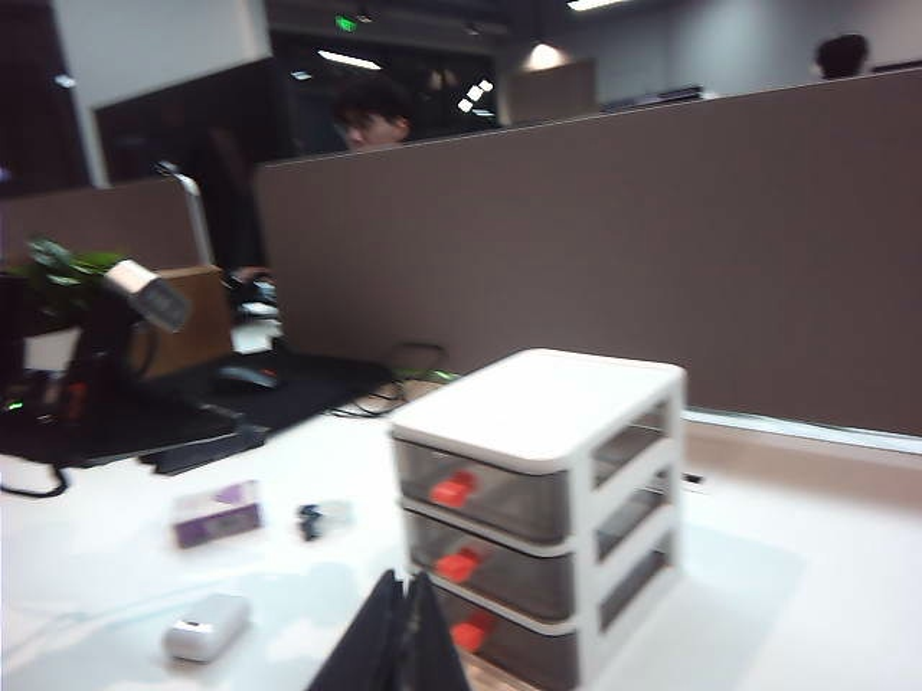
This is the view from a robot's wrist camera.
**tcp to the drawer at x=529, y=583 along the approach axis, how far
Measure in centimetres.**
18.2 cm

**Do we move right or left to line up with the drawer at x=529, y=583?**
right

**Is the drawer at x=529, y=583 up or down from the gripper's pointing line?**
down

